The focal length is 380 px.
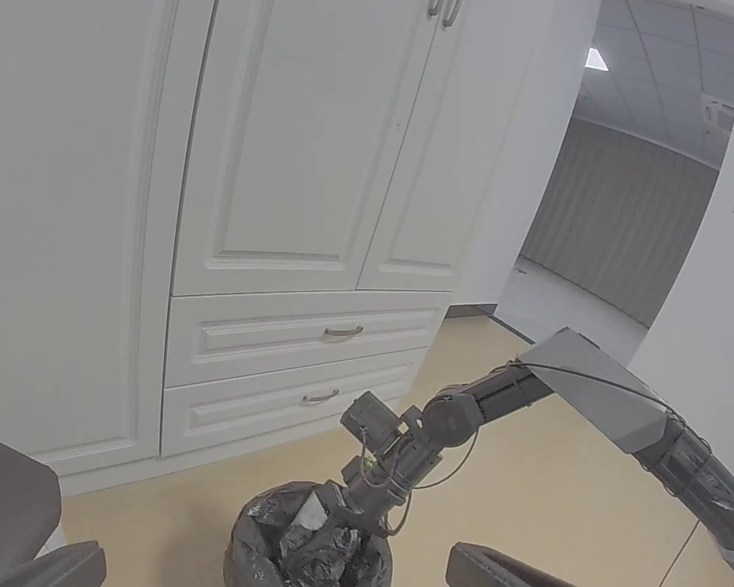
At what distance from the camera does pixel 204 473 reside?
73.7 cm

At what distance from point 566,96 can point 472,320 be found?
1.55 metres

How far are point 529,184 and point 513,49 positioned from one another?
5.391 ft

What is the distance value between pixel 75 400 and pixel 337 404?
0.66m

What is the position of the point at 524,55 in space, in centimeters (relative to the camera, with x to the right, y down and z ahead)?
(39.8, -57.8, 86.0)

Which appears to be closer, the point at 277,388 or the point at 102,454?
the point at 102,454

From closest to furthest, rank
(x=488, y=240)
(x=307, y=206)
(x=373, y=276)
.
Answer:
(x=307, y=206), (x=373, y=276), (x=488, y=240)

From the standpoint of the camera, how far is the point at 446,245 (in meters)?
0.98

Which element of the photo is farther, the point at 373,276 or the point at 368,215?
the point at 373,276

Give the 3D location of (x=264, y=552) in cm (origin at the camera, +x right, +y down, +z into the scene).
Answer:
(-12.2, 33.8, 40.9)

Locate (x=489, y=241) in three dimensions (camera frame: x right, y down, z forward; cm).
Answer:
(72.6, -31.2, 228.7)

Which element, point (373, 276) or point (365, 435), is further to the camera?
point (373, 276)

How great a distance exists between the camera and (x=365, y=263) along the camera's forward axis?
2.647 feet

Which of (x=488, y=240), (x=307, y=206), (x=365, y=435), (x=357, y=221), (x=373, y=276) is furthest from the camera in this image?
(x=488, y=240)

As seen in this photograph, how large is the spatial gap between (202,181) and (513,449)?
51.43 inches

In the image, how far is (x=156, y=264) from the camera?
496 mm

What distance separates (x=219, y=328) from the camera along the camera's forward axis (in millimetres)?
622

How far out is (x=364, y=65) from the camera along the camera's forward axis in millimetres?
597

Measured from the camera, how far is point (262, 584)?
35.8 centimetres

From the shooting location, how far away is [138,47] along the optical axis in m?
0.37

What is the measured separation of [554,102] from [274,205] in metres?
2.26

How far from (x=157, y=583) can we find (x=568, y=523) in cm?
115.5

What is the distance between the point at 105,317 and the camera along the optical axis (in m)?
0.47
